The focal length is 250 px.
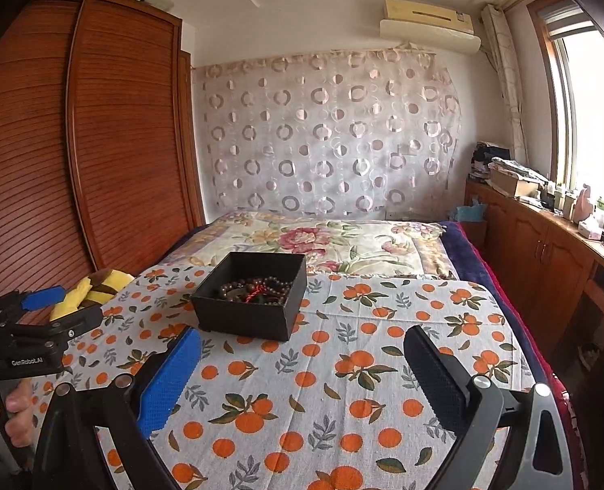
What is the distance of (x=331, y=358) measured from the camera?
10.17 inches

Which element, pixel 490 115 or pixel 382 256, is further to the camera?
pixel 490 115

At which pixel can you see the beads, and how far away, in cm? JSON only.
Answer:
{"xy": [260, 290], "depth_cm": 34.1}

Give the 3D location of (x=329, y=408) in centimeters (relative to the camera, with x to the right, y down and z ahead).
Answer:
(2.6, 15.5, 20.0)

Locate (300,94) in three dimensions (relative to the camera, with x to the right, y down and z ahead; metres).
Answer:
(-0.010, -1.278, 1.842)

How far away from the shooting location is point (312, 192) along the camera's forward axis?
217.9 centimetres

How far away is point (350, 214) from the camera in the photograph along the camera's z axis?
86.66 inches

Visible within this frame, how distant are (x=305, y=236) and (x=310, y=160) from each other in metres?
1.04

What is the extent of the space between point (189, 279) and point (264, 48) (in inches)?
88.22

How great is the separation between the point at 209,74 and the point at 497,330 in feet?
8.63

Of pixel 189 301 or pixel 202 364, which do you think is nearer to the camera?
pixel 202 364

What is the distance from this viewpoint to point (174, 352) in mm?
82

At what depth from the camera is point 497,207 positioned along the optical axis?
136.1 centimetres

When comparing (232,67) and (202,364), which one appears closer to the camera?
(202,364)

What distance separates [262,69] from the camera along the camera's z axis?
5.866 ft

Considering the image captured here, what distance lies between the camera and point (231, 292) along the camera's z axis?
35.1cm

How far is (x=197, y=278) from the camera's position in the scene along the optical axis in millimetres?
438

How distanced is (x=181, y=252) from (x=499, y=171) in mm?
2035
